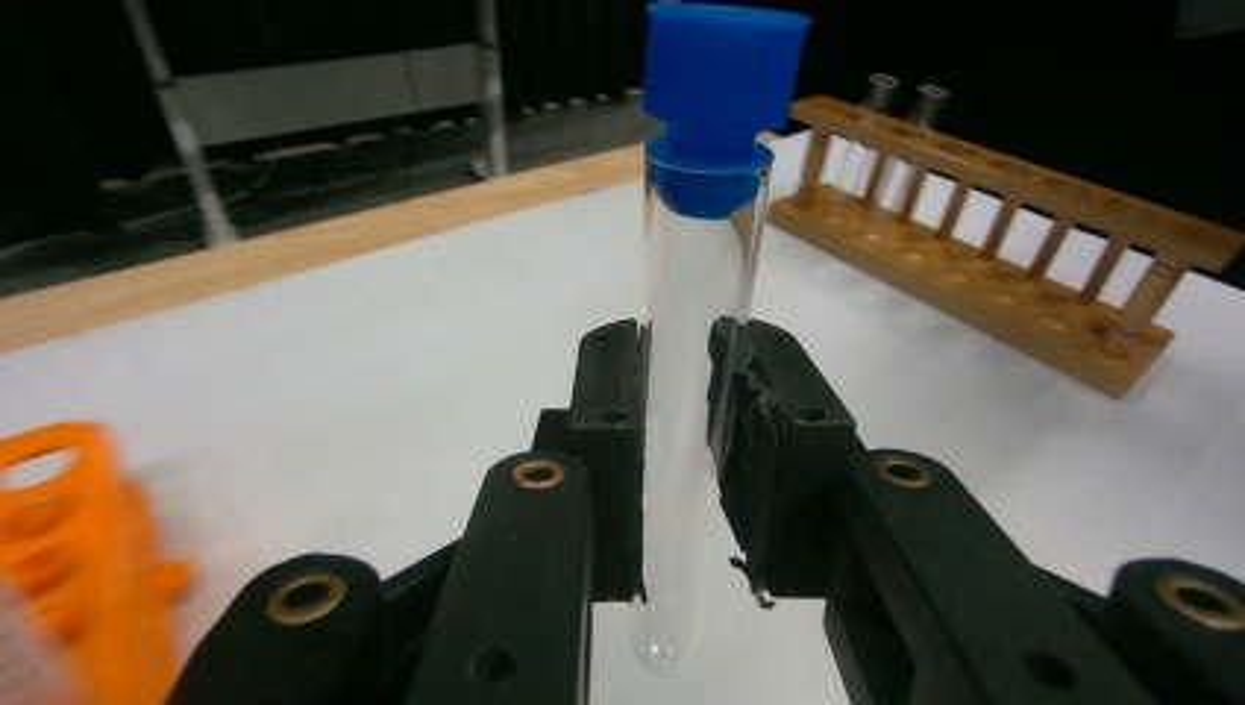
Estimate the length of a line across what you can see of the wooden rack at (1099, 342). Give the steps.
True size ≈ 21.2 cm
Edges: (800, 190), (1157, 308)
Apparent size = √((1157 - 800)² + (308 - 190)²) = 376 px
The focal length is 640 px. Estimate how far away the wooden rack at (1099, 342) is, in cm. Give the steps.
Depth = focal length · true size / apparent size = 640 · 21.2 / 376 = 36.1 cm
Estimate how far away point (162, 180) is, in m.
1.789
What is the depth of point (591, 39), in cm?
235.0
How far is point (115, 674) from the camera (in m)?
0.150
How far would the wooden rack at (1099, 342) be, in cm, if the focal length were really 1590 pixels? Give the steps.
Depth = focal length · true size / apparent size = 1590 · 21.2 / 376 = 89.6 cm
